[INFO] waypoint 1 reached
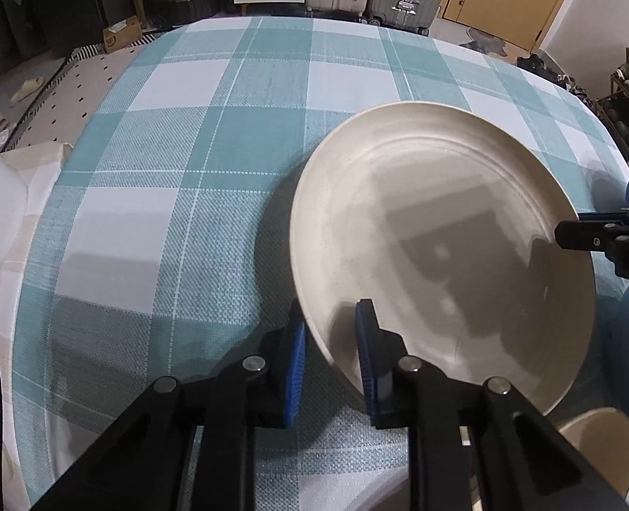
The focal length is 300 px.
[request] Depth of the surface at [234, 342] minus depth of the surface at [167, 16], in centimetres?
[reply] -101.4 cm.
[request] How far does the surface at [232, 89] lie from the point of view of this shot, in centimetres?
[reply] It's 22.4 cm away.
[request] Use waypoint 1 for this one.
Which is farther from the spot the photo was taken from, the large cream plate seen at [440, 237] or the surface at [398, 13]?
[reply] The surface at [398, 13] is more distant.
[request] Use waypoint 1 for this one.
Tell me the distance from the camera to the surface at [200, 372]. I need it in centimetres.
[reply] 13.9 cm.
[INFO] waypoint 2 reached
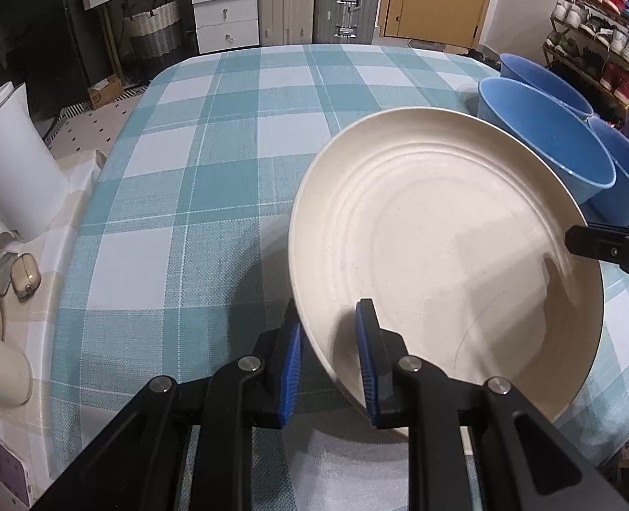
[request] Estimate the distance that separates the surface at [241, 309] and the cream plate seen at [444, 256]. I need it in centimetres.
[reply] It's about 15.2 cm.
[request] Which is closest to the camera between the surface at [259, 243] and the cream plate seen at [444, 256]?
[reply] The cream plate seen at [444, 256] is in front.
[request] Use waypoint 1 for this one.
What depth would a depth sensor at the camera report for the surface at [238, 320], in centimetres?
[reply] About 15.2 cm from the camera.
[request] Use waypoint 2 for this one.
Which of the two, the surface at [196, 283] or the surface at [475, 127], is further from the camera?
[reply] That's the surface at [196, 283].
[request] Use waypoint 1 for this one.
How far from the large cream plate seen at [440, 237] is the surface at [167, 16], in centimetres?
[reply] ~199.4 cm
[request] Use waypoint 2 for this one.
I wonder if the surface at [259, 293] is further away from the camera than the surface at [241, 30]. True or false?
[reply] False
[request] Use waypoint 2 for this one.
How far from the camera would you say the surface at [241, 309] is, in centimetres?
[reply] That's 22.1 cm.
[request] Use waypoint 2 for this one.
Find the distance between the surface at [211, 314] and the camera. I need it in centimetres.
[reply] It's roughly 21.7 cm from the lens.
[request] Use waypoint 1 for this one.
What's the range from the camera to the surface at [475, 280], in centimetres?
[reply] 16.2 cm or so.
